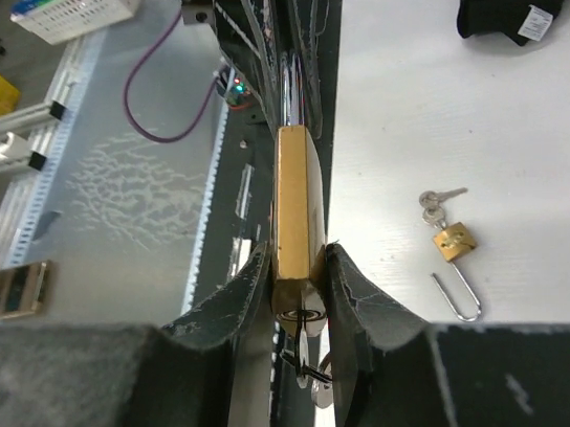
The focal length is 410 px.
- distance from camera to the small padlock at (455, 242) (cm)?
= 36.0
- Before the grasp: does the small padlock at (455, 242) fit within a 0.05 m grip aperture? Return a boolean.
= true
